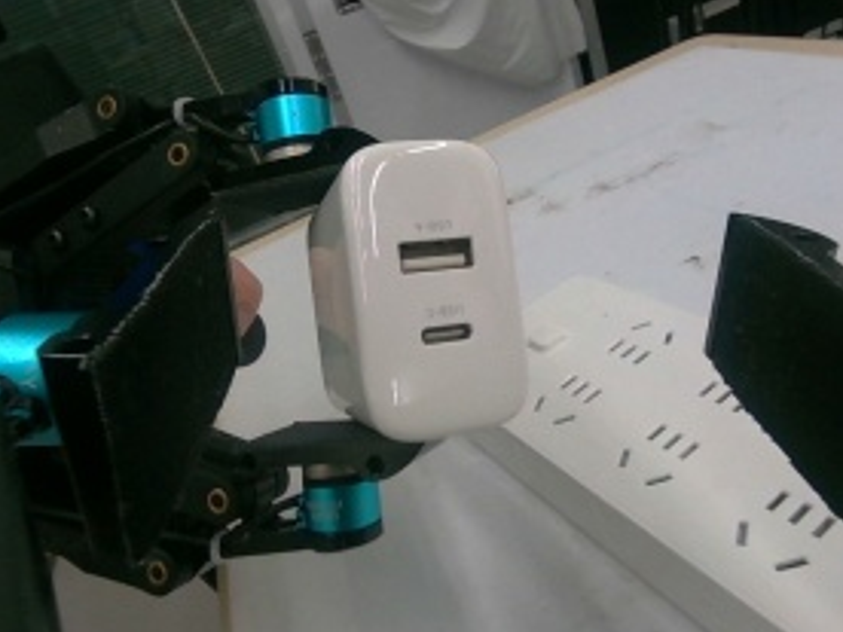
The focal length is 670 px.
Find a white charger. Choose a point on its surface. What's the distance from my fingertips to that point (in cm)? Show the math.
Where the fingertips would meet: pixel (473, 330), depth ≈ 11.2 cm
White charger: pixel (423, 294), depth ≈ 10.5 cm
Forward = object depth - fingertip depth = 10.5 - 11.2 = -0.7 cm
Right of the fingertips ≈ -0.9 cm
Down from the fingertips ≈ -0.6 cm
Total distance = √(forward² + right² + down²) = √((-0.7)² + (-0.9)² + (-0.6)²) = 1.3 cm
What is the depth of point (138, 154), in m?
0.145
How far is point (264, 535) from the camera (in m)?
0.135
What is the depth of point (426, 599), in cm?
22.5
